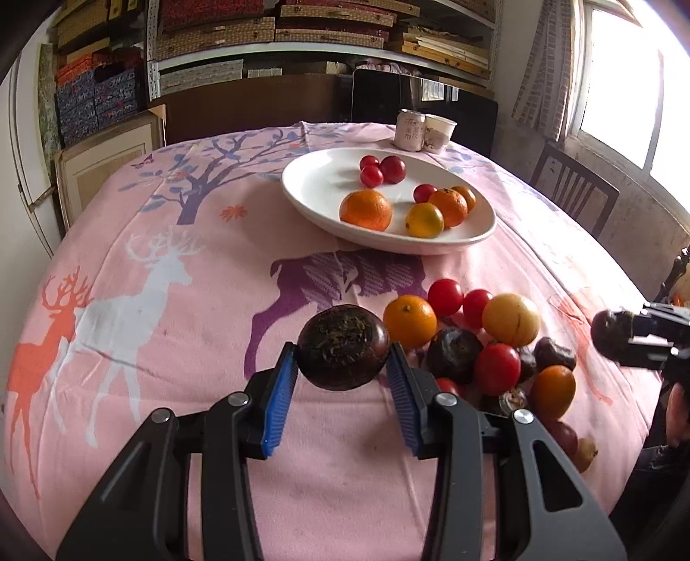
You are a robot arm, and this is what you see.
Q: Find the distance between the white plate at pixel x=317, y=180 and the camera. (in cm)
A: 32.4 centimeters
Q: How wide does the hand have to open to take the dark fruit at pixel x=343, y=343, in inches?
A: 1.6 inches
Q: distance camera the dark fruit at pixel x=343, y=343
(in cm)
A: 11.0 centimeters
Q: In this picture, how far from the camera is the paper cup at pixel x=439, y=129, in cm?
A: 48.2 centimeters
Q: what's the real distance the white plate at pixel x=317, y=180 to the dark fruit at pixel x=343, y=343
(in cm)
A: 26.8 centimeters
